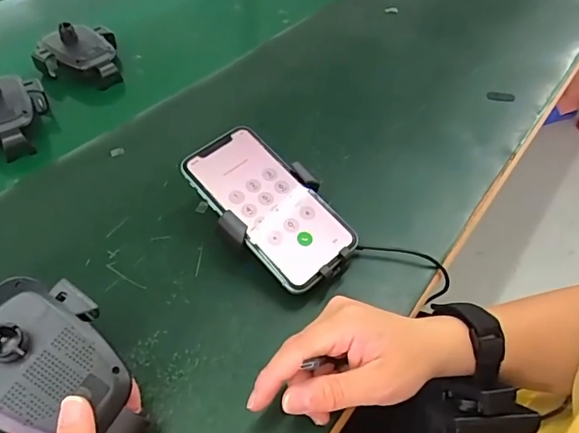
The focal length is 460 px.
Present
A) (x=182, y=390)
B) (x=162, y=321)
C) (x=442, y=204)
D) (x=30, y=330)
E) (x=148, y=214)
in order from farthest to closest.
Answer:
(x=442, y=204), (x=148, y=214), (x=162, y=321), (x=182, y=390), (x=30, y=330)

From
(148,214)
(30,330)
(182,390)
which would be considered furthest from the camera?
(148,214)

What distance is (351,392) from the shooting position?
270mm

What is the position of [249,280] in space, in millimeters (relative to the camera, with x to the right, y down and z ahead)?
(-33, 52, 376)

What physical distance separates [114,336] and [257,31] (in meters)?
0.679

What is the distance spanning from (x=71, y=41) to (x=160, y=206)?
0.904 ft

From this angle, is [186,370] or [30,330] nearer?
[30,330]

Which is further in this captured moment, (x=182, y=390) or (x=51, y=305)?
(x=182, y=390)

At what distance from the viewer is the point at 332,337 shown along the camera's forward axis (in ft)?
0.903

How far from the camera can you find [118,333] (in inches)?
13.36

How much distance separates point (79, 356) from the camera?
0.262 metres

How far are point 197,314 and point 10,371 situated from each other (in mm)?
133

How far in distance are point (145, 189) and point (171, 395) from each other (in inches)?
7.63

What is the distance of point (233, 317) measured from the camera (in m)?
0.354

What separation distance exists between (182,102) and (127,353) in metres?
0.287

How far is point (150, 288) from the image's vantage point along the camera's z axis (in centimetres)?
36.6

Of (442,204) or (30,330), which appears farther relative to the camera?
(442,204)

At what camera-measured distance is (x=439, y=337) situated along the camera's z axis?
306mm

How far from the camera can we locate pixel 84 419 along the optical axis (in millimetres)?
241

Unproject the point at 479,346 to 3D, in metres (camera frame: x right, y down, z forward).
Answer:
(0.127, 0.086, 0.315)

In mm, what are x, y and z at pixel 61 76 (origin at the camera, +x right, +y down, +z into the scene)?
(-272, -168, 544)

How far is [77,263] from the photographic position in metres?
0.377

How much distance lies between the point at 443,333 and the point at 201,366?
16.6 cm
